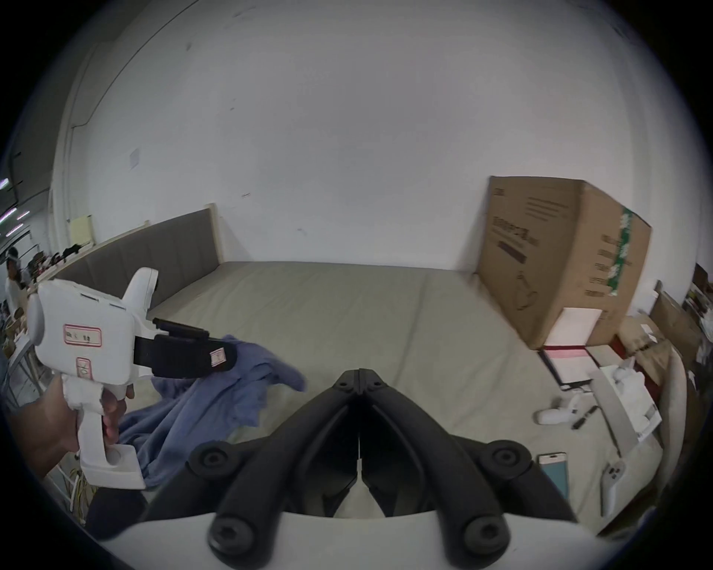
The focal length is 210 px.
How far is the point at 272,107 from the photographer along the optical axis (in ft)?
2.51

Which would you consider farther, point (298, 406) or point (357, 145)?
point (357, 145)

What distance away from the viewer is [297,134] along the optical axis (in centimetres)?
82.6

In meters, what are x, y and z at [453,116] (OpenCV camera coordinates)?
(0.440, -0.764, 0.685)

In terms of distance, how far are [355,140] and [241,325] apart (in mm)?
891

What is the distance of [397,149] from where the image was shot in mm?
809

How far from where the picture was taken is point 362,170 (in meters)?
0.88

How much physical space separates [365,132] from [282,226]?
63.1cm

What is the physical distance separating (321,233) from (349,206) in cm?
19.6

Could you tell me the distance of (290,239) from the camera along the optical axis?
1.07m

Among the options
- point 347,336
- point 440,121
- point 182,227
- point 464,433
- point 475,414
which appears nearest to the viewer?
point 464,433

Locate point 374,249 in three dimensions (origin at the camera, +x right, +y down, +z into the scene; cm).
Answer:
(9.2, -17.8, 103.1)

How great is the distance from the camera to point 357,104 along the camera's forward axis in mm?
731

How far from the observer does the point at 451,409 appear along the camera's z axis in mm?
349

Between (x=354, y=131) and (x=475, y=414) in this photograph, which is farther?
(x=354, y=131)

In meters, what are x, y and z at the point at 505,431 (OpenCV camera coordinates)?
(0.294, 0.287, 0.279)

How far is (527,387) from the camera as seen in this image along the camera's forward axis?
1.184 feet

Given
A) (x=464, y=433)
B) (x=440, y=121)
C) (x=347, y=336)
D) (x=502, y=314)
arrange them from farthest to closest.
(x=440, y=121)
(x=502, y=314)
(x=347, y=336)
(x=464, y=433)

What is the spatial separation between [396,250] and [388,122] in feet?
2.03

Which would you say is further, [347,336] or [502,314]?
[502,314]

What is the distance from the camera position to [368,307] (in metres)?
0.69

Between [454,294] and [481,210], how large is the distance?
0.47 meters

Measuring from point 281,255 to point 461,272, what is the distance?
38.03 inches
